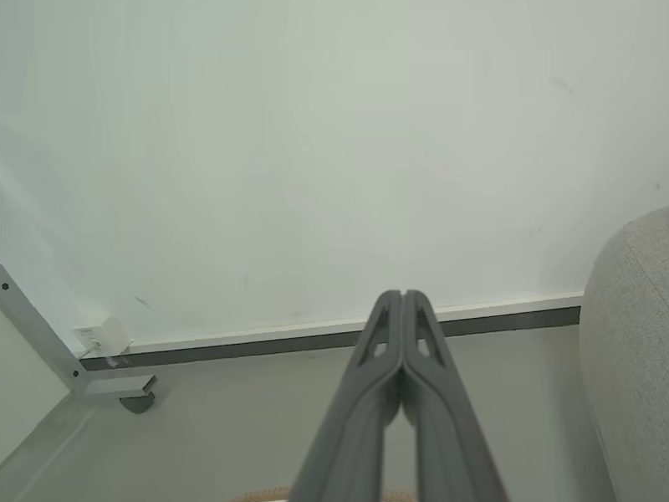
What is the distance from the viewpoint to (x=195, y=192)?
2.578ft

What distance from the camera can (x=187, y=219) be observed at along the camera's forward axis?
82.2 centimetres

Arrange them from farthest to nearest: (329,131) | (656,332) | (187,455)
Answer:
1. (187,455)
2. (329,131)
3. (656,332)

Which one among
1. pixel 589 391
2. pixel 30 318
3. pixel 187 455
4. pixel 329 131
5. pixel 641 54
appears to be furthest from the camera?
pixel 30 318

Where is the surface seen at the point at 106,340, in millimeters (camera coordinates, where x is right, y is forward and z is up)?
(-506, 998, -202)

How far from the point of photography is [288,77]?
639 millimetres

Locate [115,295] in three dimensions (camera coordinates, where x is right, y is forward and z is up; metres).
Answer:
(-0.475, 0.983, -0.101)

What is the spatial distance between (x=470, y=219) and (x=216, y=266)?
0.504 meters

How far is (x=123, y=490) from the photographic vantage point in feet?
2.455

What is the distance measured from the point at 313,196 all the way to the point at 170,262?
354 mm

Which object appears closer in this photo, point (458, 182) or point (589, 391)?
point (589, 391)

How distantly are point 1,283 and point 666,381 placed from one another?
1016mm

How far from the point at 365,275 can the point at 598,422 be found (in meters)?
0.474

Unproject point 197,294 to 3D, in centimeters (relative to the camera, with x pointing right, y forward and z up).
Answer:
(-28.2, 91.6, -9.4)

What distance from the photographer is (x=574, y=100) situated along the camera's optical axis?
531 millimetres

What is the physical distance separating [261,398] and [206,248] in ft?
1.029

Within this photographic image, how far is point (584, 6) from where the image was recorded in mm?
478

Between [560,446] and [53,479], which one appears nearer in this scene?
[560,446]

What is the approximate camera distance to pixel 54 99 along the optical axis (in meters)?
0.773

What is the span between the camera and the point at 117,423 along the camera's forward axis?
3.018 ft

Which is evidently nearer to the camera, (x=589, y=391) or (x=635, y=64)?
(x=589, y=391)

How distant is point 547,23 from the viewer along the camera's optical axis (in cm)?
50.0

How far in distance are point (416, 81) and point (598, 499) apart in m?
0.610
